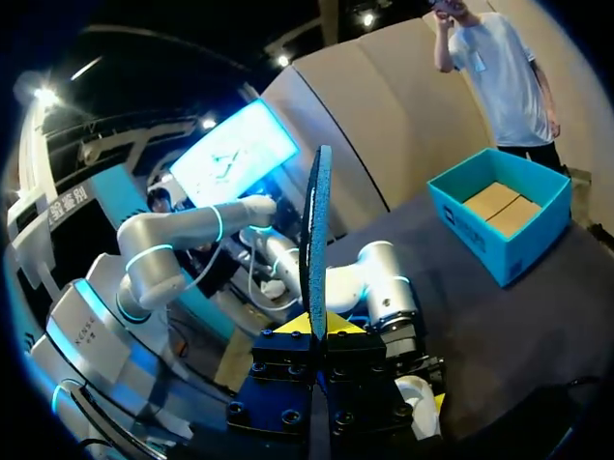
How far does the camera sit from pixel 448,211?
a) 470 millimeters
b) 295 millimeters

a)

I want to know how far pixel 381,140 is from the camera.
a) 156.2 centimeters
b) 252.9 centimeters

a)

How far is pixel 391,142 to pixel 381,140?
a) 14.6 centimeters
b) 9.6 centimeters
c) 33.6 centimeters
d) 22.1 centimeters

b)

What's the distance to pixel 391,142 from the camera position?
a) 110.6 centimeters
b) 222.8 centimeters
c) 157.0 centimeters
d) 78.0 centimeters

c)

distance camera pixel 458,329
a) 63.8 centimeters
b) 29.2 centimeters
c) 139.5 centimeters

b)

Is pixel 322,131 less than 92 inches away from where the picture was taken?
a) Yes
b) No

a)

